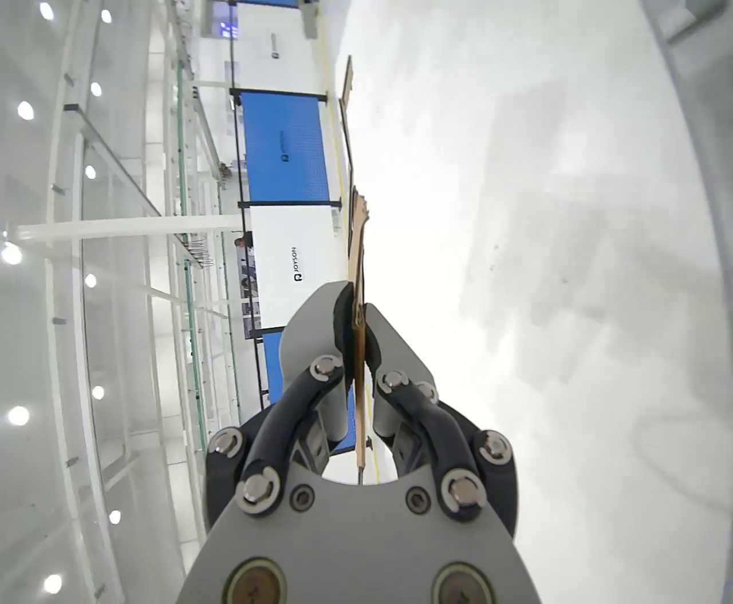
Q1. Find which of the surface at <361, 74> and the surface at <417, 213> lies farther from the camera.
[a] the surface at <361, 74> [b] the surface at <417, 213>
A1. [a]

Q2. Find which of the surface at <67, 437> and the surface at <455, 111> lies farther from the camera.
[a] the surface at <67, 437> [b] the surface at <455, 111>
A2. [a]

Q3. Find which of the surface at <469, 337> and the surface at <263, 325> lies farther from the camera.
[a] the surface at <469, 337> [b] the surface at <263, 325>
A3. [b]

